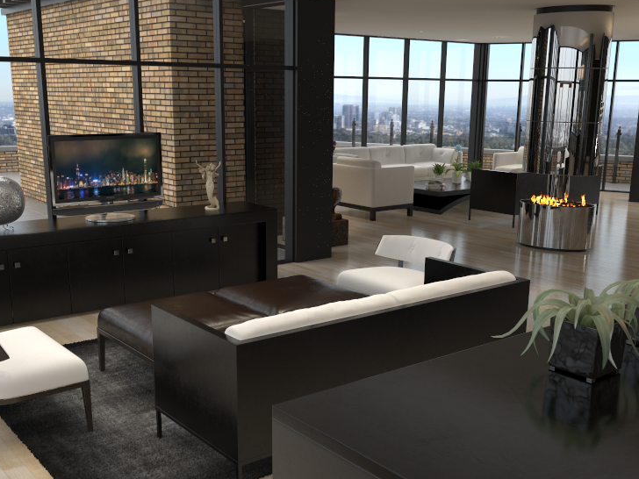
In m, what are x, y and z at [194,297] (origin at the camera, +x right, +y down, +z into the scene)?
(-0.82, 0.39, 5.09)

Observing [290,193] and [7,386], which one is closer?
[7,386]

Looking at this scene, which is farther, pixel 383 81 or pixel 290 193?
pixel 383 81

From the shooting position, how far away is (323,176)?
27.7 ft

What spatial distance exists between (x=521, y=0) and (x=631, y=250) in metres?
3.23

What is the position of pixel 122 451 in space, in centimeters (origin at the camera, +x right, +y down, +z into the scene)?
(-101, 108, 389)

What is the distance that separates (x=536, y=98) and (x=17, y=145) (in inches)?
225

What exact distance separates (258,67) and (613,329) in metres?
6.25

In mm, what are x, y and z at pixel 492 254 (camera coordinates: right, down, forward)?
(1991, 180, 8920)

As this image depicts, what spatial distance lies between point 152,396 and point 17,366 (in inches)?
36.6

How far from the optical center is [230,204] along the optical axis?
24.5ft

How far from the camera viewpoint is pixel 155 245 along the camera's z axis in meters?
6.63

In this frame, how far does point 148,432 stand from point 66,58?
12.5 ft

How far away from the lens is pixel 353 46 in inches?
537

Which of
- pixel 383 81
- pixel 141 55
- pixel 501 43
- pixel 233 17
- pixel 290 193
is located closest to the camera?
pixel 141 55

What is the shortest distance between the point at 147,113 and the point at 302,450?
5.84 meters

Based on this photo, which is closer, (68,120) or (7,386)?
(7,386)

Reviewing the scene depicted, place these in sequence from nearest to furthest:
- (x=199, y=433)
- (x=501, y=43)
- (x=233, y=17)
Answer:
(x=199, y=433) → (x=233, y=17) → (x=501, y=43)

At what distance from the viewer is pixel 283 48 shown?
7983 mm

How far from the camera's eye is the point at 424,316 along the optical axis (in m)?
4.02

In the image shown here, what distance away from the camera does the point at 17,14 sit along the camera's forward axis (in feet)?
20.9

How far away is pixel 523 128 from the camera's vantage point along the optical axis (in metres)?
15.5

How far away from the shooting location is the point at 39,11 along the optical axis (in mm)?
6405
